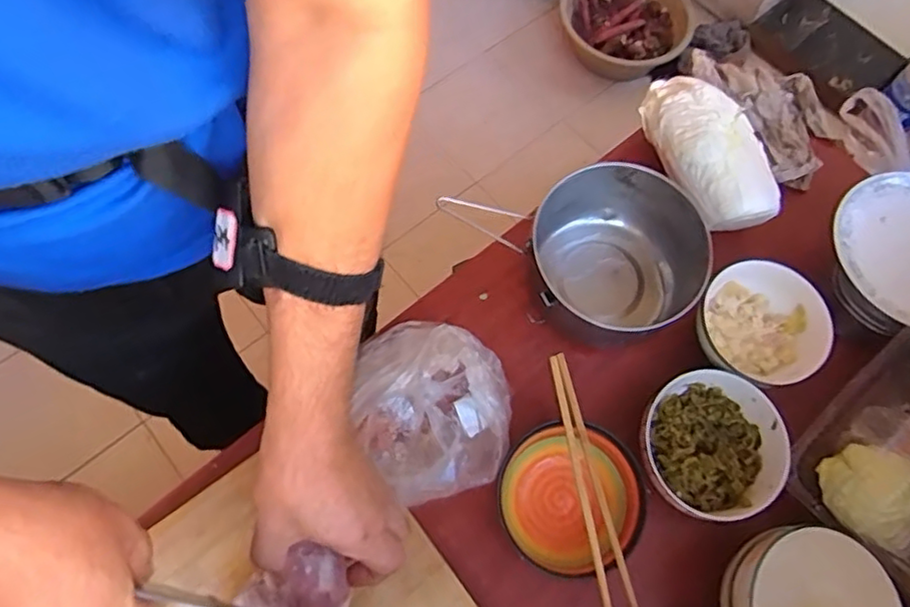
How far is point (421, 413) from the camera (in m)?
0.48
